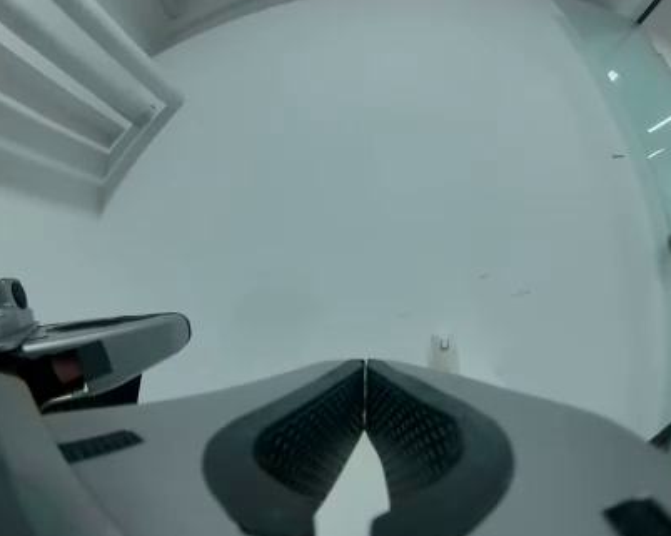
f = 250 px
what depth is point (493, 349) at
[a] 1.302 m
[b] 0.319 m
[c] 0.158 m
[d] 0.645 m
d
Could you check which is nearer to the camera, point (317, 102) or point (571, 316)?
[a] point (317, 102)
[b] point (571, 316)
b
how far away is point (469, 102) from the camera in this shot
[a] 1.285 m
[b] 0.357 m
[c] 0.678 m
c
